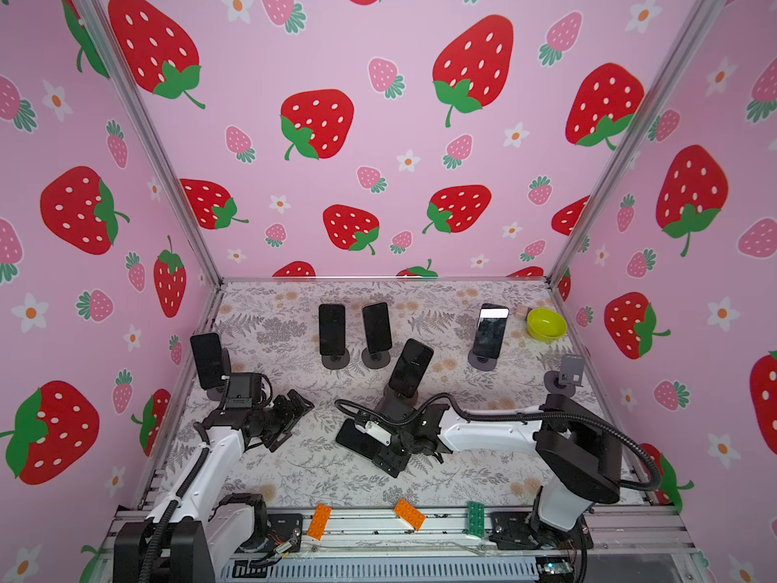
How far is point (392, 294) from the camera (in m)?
1.195
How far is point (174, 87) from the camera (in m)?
0.808
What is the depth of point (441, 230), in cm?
112.1
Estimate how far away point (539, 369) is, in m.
1.012
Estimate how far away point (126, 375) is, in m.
0.815
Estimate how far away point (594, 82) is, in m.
0.810
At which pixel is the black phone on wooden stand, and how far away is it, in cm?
(407, 374), 102.2 cm
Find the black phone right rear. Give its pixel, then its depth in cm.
(492, 321), 95.8 cm
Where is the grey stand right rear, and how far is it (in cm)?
(483, 364), 102.2 cm
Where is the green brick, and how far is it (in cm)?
(476, 511), 76.8 cm
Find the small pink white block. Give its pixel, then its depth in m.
(521, 311), 1.120 m
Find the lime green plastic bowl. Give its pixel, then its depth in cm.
(545, 324), 110.4 cm
